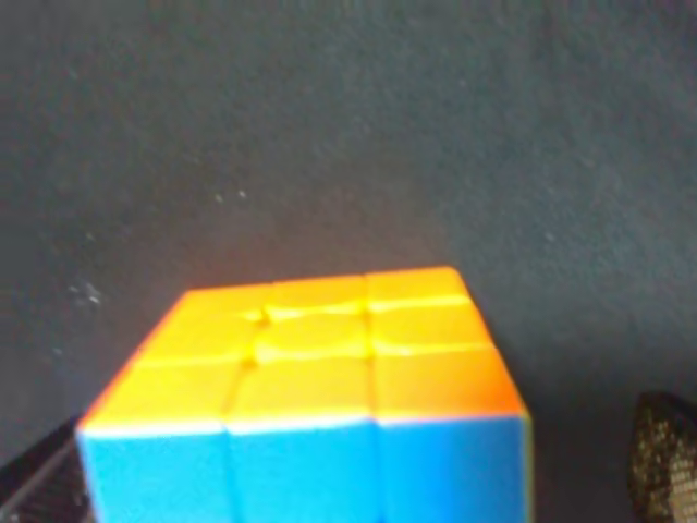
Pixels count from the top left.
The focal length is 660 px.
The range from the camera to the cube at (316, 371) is 0.10 m.
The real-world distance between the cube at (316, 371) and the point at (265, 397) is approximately 0.01 m.
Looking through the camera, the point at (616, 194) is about 0.13 m away.
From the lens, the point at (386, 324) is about 0.11 m away.
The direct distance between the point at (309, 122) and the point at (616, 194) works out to 0.06 m.
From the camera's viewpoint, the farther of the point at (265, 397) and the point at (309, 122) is the point at (309, 122).
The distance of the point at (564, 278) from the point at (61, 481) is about 0.10 m.
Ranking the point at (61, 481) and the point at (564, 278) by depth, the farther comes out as the point at (564, 278).
